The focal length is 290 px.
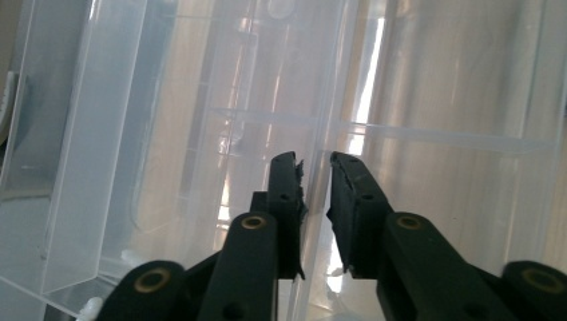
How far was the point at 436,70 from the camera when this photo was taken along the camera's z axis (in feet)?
0.664

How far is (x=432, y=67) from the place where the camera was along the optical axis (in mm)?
203

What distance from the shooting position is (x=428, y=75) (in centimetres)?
20.4

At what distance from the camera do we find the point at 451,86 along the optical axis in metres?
0.198

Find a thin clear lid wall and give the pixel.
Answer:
(328, 86)
